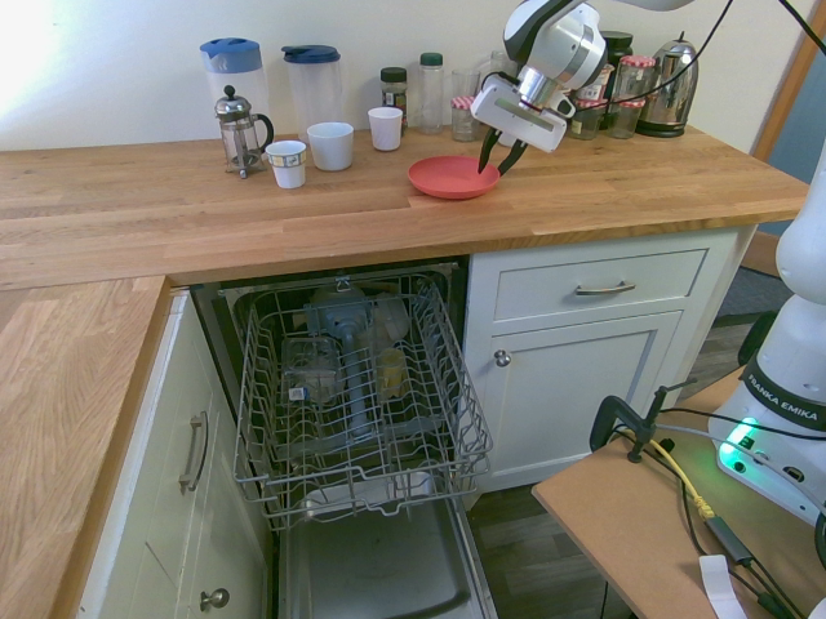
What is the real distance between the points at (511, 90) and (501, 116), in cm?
5.0
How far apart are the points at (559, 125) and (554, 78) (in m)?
0.156
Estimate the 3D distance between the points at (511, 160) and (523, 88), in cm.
14.9
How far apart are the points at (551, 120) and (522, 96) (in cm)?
8.4
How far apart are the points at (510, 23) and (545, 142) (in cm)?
26.7
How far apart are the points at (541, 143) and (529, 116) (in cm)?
6.4
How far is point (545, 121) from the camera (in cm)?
102.1
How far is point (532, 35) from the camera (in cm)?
81.2
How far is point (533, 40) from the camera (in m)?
0.819
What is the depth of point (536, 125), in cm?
102.1
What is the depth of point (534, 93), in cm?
95.9
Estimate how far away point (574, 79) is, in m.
0.868
